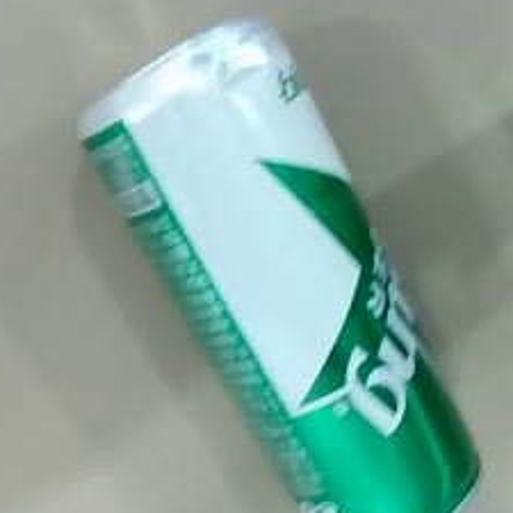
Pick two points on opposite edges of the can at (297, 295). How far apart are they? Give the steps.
Physical span ≈ 4.7 cm
Endpoints: (205, 346), (383, 248)
Span in the image = √((383 − 205)² + (346 − 248)²) = 203 px
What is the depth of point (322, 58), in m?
0.220
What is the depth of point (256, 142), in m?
0.172
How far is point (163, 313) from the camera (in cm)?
22.1
